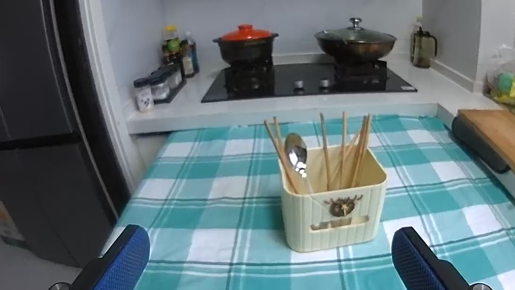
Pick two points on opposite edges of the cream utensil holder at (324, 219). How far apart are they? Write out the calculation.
True size ≈ 15.5 cm
Edge pixels: (281, 201), (385, 196)
Apparent size = √((385 - 281)² + (201 - 196)²) = 104 px
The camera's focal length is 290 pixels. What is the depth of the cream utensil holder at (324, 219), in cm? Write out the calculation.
Depth = focal length × true size / apparent size = 290 × 15.5 / 104 = 43.2 cm
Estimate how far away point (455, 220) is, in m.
0.46
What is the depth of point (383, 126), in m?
0.80
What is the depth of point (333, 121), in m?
0.84
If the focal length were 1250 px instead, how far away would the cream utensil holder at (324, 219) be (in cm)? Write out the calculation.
Depth = focal length × true size / apparent size = 1250 × 15.5 / 104 = 186.3 cm
